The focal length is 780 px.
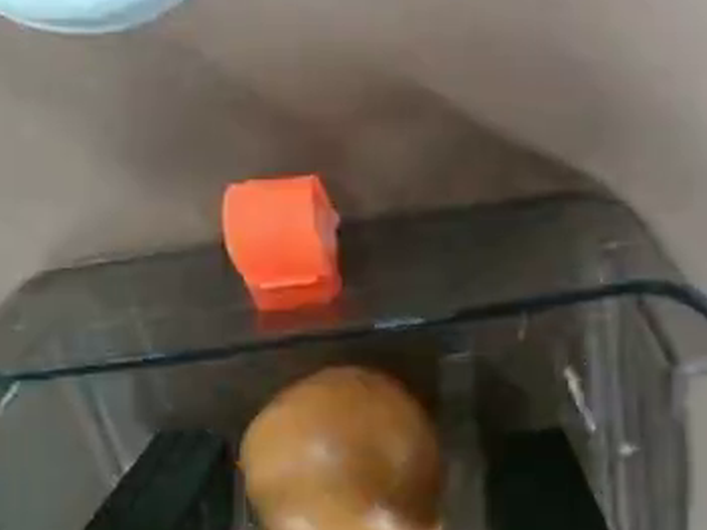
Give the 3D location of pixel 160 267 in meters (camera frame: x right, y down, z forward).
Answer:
(-0.037, 0.000, 0.152)

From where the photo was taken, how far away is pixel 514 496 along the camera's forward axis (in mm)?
116

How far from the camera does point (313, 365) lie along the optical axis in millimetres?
165

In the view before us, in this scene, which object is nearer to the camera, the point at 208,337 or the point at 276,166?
the point at 208,337

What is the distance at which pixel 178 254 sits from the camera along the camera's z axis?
15.5cm

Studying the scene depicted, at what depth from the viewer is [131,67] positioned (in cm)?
14.0

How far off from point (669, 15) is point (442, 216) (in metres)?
0.054

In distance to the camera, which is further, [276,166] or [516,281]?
[276,166]

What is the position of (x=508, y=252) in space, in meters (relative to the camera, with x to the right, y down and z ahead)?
(0.026, -0.002, 0.131)

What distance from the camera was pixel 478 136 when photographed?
14.0 centimetres

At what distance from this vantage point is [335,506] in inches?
5.08

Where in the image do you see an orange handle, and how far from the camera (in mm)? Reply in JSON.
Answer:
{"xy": [280, 238], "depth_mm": 121}

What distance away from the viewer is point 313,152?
14.5 centimetres

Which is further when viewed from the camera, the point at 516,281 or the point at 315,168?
the point at 315,168

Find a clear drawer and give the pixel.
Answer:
[569, 305]

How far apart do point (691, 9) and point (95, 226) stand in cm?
11.7

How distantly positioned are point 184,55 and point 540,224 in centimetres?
7.0

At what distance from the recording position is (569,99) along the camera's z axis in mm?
135

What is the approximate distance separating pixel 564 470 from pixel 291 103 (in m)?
0.078
